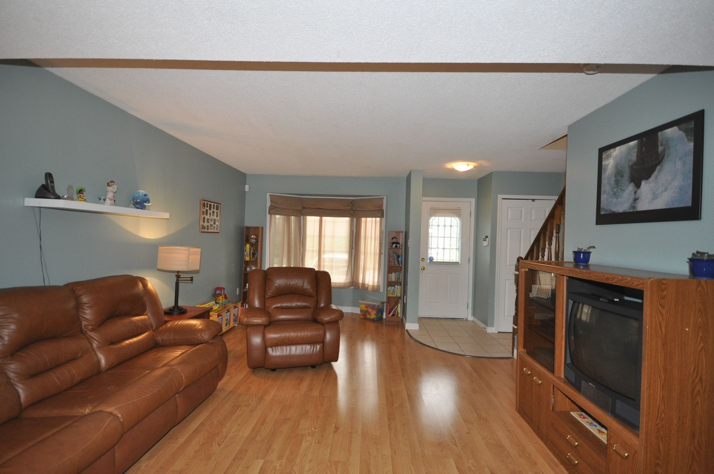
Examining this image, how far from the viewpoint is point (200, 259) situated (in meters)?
4.51

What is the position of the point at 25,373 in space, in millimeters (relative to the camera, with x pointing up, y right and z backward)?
(-723, -1760, -1879)

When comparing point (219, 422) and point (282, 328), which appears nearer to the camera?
point (219, 422)

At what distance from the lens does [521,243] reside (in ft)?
17.7

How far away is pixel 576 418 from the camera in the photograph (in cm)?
227

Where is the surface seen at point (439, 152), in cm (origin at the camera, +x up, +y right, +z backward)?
(101, 99, -424)

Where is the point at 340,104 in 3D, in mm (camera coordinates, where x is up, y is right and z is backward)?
(1047, -132, -2787)

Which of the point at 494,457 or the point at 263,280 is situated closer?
the point at 494,457

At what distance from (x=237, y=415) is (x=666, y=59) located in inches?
134

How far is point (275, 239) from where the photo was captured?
20.2ft

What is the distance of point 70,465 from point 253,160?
13.5 ft

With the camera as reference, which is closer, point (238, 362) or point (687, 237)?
point (687, 237)

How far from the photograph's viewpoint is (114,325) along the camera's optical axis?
255cm

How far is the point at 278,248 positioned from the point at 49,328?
13.5ft

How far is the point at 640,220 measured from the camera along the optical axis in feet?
7.33

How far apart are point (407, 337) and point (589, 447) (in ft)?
10.1

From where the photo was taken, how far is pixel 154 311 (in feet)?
9.73

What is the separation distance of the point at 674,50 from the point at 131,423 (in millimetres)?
3196

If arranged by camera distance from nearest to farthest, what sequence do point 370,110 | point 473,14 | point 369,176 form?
1. point 473,14
2. point 370,110
3. point 369,176

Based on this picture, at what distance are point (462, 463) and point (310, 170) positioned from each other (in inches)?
176

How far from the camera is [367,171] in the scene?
18.4 ft

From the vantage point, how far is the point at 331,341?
12.0ft

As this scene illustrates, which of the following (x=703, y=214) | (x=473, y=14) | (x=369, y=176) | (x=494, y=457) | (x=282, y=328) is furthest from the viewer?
(x=369, y=176)
